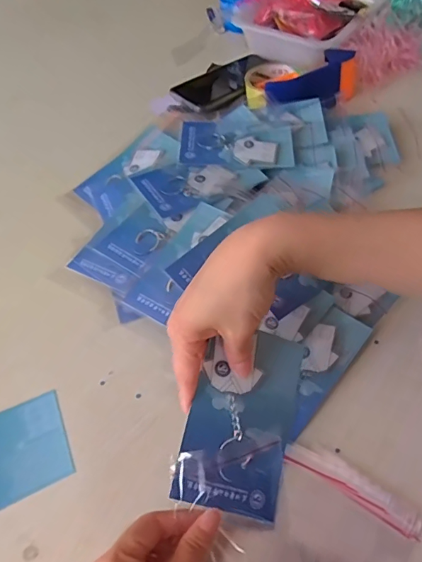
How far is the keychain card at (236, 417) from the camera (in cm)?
33.1
